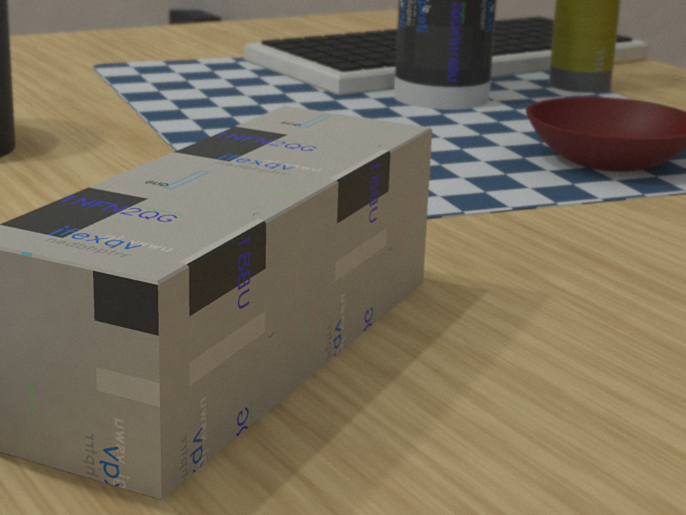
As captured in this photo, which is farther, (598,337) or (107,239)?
(598,337)

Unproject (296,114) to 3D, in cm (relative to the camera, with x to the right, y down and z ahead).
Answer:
(-2.0, -6.1, 54.3)

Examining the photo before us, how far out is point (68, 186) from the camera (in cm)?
66.9

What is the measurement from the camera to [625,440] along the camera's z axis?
42.6 cm

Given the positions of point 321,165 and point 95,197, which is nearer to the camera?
point 95,197

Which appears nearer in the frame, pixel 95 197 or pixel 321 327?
pixel 95 197

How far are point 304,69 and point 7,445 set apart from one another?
1.807 ft

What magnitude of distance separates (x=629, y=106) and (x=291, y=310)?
409 mm

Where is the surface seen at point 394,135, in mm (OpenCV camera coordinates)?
(20, -49, 515)

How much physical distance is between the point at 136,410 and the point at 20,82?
568mm

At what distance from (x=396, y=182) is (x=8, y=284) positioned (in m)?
0.18

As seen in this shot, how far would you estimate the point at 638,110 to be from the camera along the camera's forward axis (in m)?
0.78

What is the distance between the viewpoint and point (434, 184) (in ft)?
2.27

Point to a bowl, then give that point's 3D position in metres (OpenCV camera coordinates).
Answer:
[609,124], at (0.162, -0.081, 0.781)

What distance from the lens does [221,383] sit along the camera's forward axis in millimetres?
401

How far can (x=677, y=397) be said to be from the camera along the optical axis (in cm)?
45.8

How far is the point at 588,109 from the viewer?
784mm

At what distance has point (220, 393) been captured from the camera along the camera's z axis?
0.40 m
